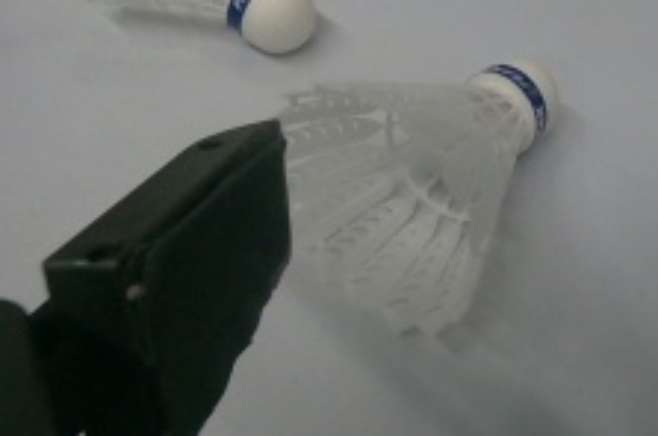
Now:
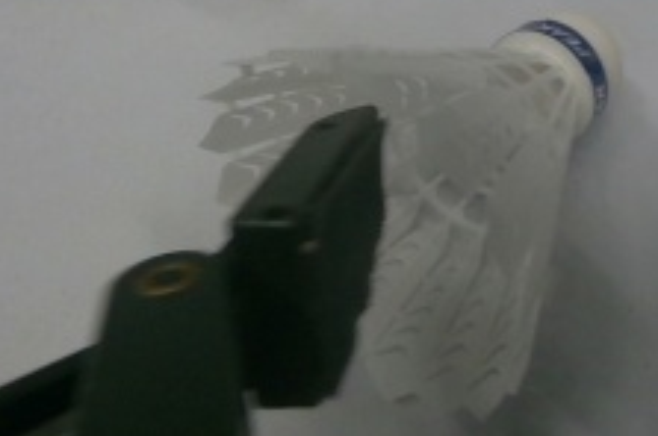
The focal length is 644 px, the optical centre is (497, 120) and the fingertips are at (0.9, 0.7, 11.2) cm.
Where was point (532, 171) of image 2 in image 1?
[482, 166]
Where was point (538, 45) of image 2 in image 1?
[494, 82]
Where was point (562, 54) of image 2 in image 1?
[510, 87]
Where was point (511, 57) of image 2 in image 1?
[473, 89]
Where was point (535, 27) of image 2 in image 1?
[492, 70]
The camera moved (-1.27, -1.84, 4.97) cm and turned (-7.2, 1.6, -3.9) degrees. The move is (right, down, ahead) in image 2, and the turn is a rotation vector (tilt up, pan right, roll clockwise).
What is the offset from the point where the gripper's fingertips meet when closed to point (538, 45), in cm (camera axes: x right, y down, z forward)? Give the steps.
Match in image 1: (494, 82)
Lens distortion: small
Corrected for the turn = (494, 82) rotated by (7.2, -1.6, 3.9) degrees = (481, -1)
Disparity in x = 481 - 538 = -57 px
Pixels from centre = 481 - 497 = -16 px
Depth = (focal length × move right - pixels from centre × move ahead) / disparity = (644 × (-1.27) - (-16) × 4.97) / (-57) = (-817.88 - (-79.52)) / (-57) = -738.36 / (-57) = 13.0 cm
Right of the camera = (x - centre x) × depth / focal length = (538 - 497) × 13.0 / 644 = 0.8 cm
Down from the camera = (y - centre y) × depth / focal length = (45 - 120) × 13.0 / 644 = -1.5 cm
Offset = (right, down, depth) - fingertips = (0.8, -1.5, 13.0) - (0.9, 0.7, 11.2) = (-0.1, -2.2, 1.8) cm
Between the fingers? no
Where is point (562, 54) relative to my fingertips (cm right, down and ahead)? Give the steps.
Match in image 1: (510, 87)
Lens distortion: small
Corrected for the turn = (510, 87) rotated by (7.2, -1.6, 3.9) degrees = (497, 5)
Disparity in x = 497 - 562 = -65 px
Pixels from centre = 497 - 497 = 0 px
Depth = (focal length × move right - pixels from centre × move ahead) / disparity = (644 × (-1.27) - 0 × 4.97) / (-65) = (-817.88 - 0) / (-65) = -817.88 / (-65) = 12.6 cm
Right of the camera = (x - centre x) × depth / focal length = (562 - 497) × 12.6 / 644 = 1.3 cm
Down from the camera = (y - centre y) × depth / focal length = (54 - 120) × 12.6 / 644 = -1.3 cm
Offset = (right, down, depth) - fingertips = (1.3, -1.3, 12.6) - (0.9, 0.7, 11.2) = (0.4, -2.0, 1.4) cm
Between the fingers? no
